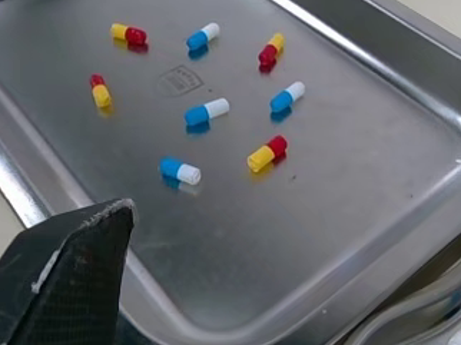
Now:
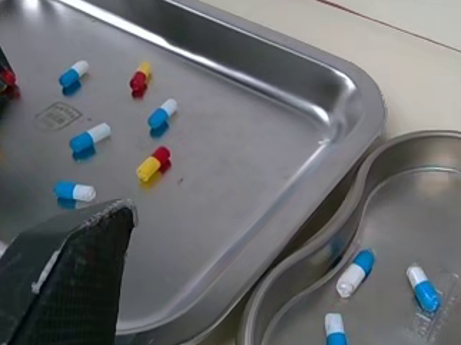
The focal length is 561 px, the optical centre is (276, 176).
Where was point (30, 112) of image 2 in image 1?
[152, 72]
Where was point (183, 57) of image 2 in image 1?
[322, 35]
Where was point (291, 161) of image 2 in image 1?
[420, 177]
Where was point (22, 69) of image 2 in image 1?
[152, 23]
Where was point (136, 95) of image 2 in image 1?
[264, 70]
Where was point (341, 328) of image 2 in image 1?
out of view
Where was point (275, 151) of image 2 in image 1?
[404, 162]
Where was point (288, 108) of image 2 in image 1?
[428, 112]
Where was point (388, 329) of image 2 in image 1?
out of view
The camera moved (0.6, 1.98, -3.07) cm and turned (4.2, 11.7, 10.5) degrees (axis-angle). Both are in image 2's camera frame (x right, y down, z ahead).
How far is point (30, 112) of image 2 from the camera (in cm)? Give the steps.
Match in image 1: (152, 72)
Lens distortion: small
Corrected for the turn = (152, 72) rotated by (-4.2, -11.7, -10.5) degrees = (12, 145)
Disparity in y = 145 − 112 = 33 px
Pixels from centre = 145 − 176 = -31 px
Depth = (focal length × move down − pixels from centre × move ahead) / disparity = (561 × 1.98 − (-31) × (-3.07)) / 33 = (1110.78 − 95.17) / 33 = 1015.61 / 33 = 30.8 cm
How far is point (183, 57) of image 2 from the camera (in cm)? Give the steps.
Match in image 1: (322, 35)
Lens distortion: small
Corrected for the turn = (322, 35) rotated by (-4.2, -11.7, -10.5) degrees = (185, 81)
Disparity in y = 81 − 57 = 24 px
Pixels from centre = 81 − 176 = -95 px
Depth = (focal length × move down − pixels from centre × move ahead) / disparity = (561 × 1.98 − (-95) × (-3.07)) / 24 = (1110.78 − 291.65) / 24 = 819.13 / 24 = 34.1 cm
